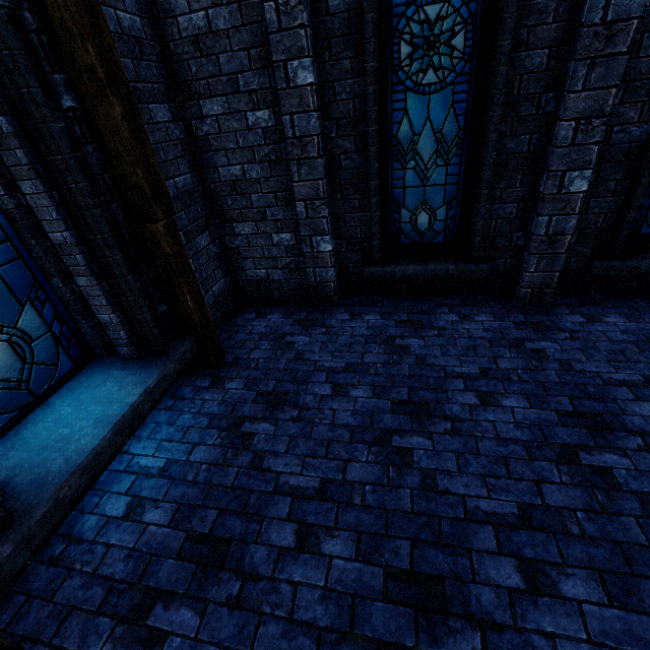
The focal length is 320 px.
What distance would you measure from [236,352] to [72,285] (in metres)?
1.93

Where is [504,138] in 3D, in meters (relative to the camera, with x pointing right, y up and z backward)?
(2.07, 2.15, -3.75)

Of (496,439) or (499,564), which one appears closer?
(499,564)

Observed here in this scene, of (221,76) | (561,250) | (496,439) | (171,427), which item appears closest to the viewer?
(496,439)

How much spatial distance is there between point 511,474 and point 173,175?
467cm

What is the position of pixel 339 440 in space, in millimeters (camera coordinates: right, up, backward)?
(138, -1083, -3053)

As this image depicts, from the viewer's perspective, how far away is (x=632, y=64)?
3.21 m

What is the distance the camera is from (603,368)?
3410 millimetres

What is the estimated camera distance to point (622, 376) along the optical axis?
10.8ft

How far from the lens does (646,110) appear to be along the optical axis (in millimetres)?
3381

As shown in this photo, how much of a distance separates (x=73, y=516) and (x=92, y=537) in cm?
33

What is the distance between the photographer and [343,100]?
151 inches

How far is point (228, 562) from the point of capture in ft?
7.61

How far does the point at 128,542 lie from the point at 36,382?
1.59 metres

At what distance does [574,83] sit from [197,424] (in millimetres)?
5089

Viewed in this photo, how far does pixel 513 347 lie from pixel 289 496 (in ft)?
9.81

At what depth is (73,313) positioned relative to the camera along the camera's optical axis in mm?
3111

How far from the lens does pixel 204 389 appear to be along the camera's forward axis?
12.6 feet

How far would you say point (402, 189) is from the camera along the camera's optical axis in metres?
4.48

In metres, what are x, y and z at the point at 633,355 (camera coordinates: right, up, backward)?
(3.32, -0.33, -3.50)

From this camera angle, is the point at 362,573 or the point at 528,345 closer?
the point at 362,573

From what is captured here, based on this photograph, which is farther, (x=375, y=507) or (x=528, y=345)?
(x=528, y=345)

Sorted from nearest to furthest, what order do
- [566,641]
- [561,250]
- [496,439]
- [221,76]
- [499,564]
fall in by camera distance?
[566,641], [499,564], [496,439], [221,76], [561,250]
